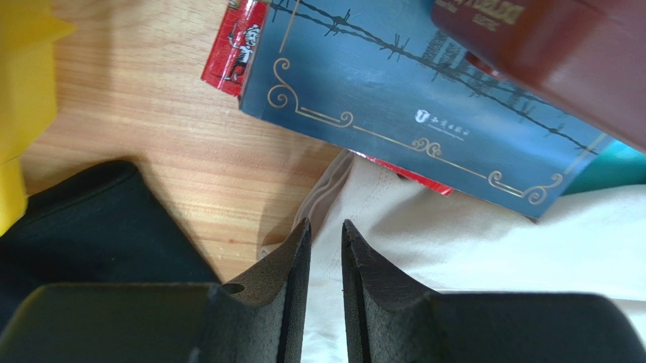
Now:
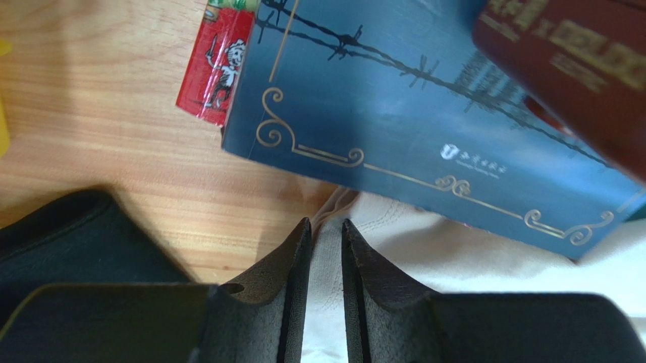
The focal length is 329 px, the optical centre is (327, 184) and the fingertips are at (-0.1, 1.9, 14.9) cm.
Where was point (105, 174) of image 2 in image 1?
[132, 146]
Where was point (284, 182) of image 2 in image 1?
[285, 156]
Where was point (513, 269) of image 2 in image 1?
[484, 232]
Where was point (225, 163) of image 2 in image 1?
[236, 137]
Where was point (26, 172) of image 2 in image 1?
[64, 143]
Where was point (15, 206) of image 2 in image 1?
[51, 176]
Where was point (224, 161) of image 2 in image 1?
[235, 135]
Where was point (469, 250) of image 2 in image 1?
[446, 217]
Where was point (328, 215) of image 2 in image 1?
[324, 191]
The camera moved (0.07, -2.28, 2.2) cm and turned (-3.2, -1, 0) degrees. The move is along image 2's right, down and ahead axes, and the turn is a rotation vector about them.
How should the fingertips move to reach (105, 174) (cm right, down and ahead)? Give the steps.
In image 1: (132, 146)
Lens distortion: small
Corrected for the turn = (132, 146) rotated by (3.2, 1, 0) degrees = (138, 128)
Disparity in y = 128 − 174 = -46 px
Pixels from centre = 128 − 184 = -56 px
Depth = (focal length × move down − pixels from centre × move ahead) / disparity = (329 × (-2.28) − (-56) × 2.2) / (-46) = (-750.12 − (-123.2)) / (-46) = -626.92 / (-46) = 13.6 cm
Right of the camera ≈ -9.3 cm
Down from the camera ≈ -0.5 cm
Offset = (right, down, depth) − fingertips = (-9.3, -0.5, 13.6) − (-0.1, 1.9, 14.9) = (-9.2, -2.4, -1.3) cm
Would the fingertips close on that exact spot? no
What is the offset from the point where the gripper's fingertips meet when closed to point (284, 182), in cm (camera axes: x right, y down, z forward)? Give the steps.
In image 1: (285, 156)
Lens distortion: small
Corrected for the turn = (285, 156) rotated by (3.2, 1, 0) degrees = (291, 137)
Disparity in y = 137 − 182 = -45 px
Pixels from centre = 137 − 184 = -47 px
Depth = (focal length × move down − pixels from centre × move ahead) / disparity = (329 × (-2.28) − (-47) × 2.2) / (-45) = (-750.12 − (-103.4)) / (-45) = -646.72 / (-45) = 14.4 cm
Right of the camera = (x − centre x) × depth / focal length = (284 − 327) × 14.4 / 329 = -1.9 cm
Down from the camera = (y − centre y) × depth / focal length = (182 − 184) × 14.4 / 329 = -0.1 cm
Offset = (right, down, depth) − fingertips = (-1.9, -0.1, 14.4) − (-0.1, 1.9, 14.9) = (-1.8, -2.0, -0.5) cm
Would the fingertips close on that exact spot? maybe
